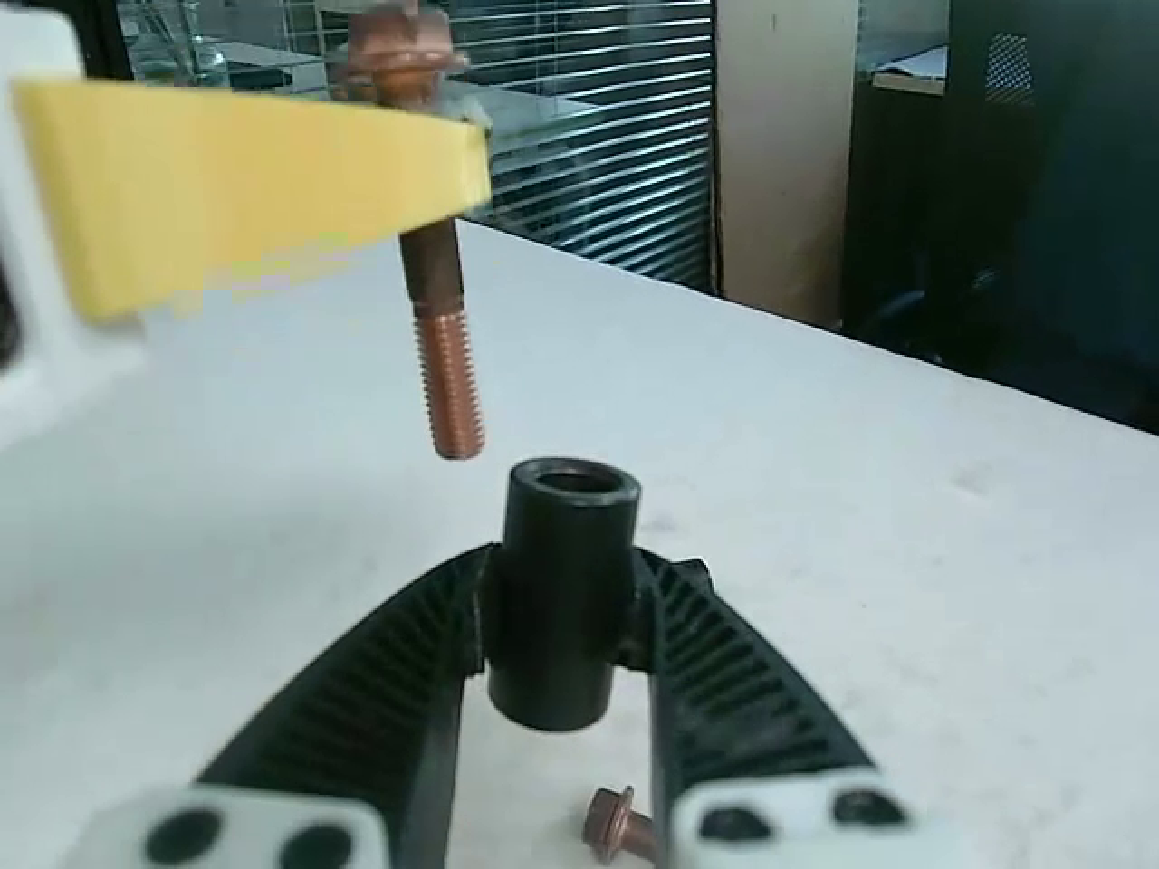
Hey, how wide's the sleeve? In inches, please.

0.9in.

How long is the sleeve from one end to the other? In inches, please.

1.6in.

